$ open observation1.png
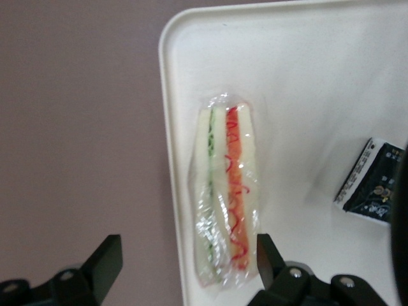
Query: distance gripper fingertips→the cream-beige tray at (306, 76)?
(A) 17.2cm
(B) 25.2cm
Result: A
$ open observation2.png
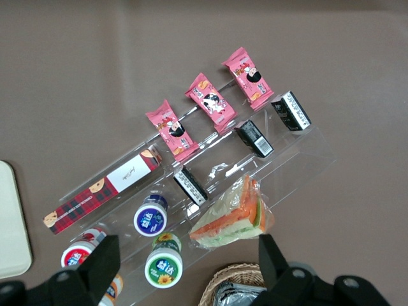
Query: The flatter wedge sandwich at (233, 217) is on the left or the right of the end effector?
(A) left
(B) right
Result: B
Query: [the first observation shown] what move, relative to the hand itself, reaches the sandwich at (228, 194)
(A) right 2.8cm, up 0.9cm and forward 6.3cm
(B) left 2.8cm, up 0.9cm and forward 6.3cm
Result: A
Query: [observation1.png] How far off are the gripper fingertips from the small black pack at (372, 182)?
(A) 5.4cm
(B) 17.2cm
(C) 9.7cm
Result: B
